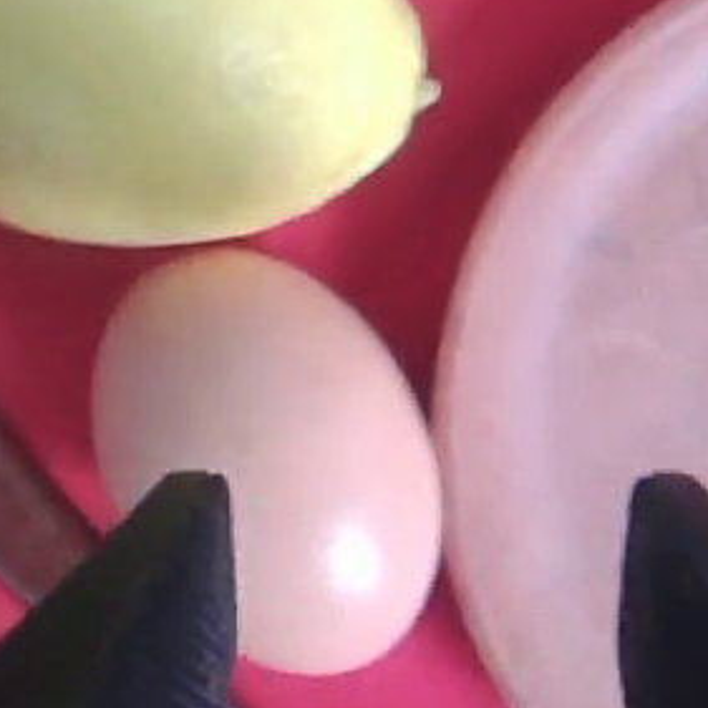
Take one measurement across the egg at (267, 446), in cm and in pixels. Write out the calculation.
True size ≈ 5.6 cm
Endpoints: (134, 287), (415, 621)
Size in the image = √((415 - 134)² + (621 - 287)²) = 436 px
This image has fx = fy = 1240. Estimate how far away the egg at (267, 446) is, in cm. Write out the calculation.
Distance = focal length × true size / size in the image = 1240 × 5.6 / 436 = 15.9 cm
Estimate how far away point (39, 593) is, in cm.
17.6
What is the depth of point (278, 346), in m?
0.151
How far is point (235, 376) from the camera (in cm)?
14.9
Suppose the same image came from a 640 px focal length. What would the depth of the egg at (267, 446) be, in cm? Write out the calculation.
Distance = focal length × true size / size in the image = 640 × 5.6 / 436 = 8.2 cm
